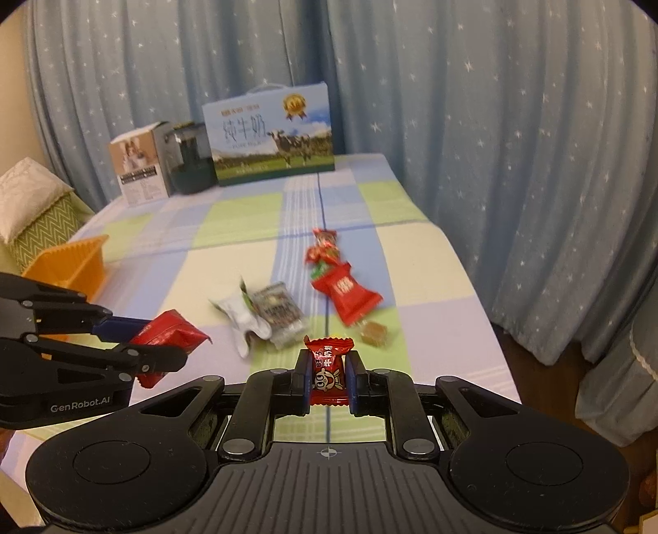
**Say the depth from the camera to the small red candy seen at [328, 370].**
roughly 13.2 centimeters

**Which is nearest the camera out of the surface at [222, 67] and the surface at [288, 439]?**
the surface at [288, 439]

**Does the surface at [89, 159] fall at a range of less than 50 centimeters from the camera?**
no

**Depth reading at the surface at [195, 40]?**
roughly 65.9 centimeters

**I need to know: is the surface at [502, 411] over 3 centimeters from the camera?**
yes

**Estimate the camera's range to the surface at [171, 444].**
roughly 5.3 centimeters

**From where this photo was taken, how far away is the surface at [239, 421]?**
roughly 6.6 centimeters

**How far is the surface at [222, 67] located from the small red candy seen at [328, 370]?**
roughly 98.3 centimeters

